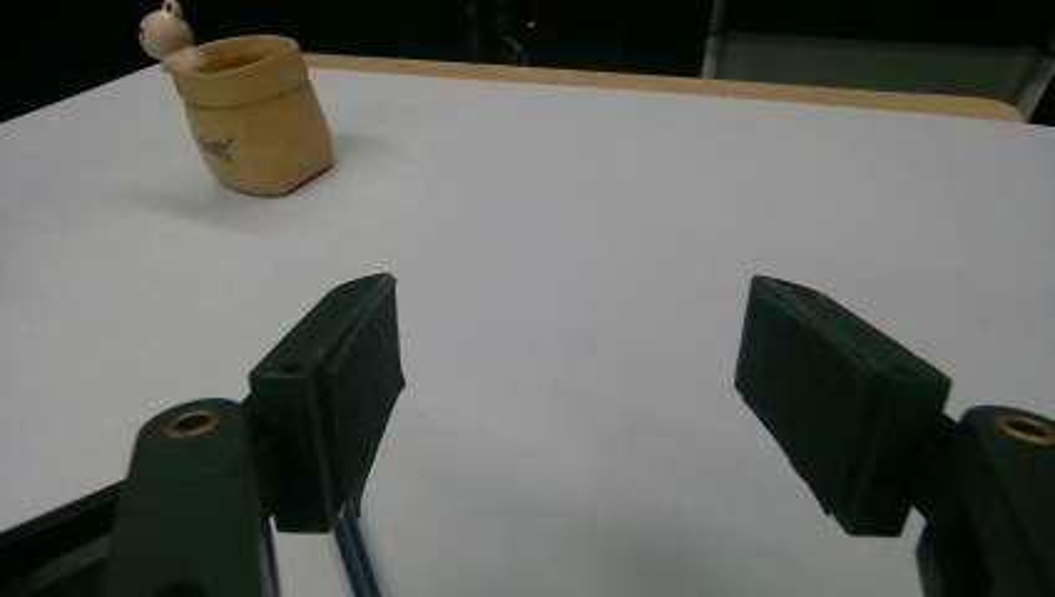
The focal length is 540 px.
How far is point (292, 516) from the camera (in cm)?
7.4
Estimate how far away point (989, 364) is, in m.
0.187
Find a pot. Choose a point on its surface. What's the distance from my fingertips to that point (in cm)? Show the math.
Where the fingertips would meet: at (569, 329), depth ≈ 11.2 cm
Pot: at (252, 118), depth ≈ 30.4 cm
Ahead = object depth - fingertip depth = 30.4 - 11.2 = 19.2 cm
Right of the fingertips ≈ -16.4 cm
Down from the fingertips ≈ -10.8 cm
Total distance = sqrt(ahead^2 + right^2 + down^2) = sqrt(19.2^2 + (-16.4)^2 + (-10.8)^2) = 27.5 cm
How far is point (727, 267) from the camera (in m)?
0.241
